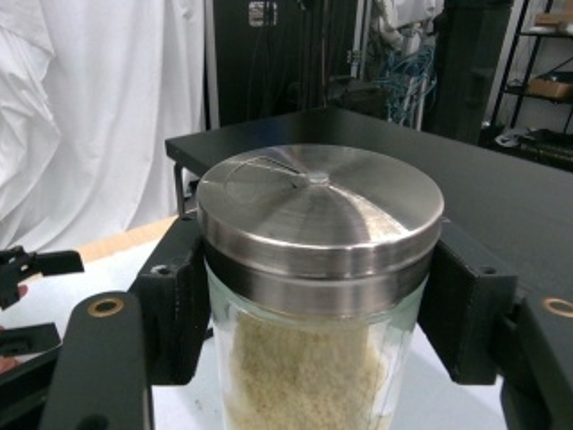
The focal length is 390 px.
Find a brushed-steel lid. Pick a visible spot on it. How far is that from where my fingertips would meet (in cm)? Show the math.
Where the fingertips would meet: pixel (302, 236), depth ≈ 11.2 cm
Brushed-steel lid: pixel (321, 212), depth ≈ 7.3 cm
Forward = object depth - fingertip depth = 7.3 - 11.2 = -3.9 cm
Right of the fingertips ≈ 0.0 cm
Down from the fingertips ≈ -0.7 cm
Distance = sqrt(forward^2 + right^2 + down^2) = sqrt((-3.9)^2 + 0.0^2 + (-0.7)^2) = 4.0 cm
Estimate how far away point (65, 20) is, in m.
1.433
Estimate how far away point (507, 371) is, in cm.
6.8
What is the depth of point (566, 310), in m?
0.064
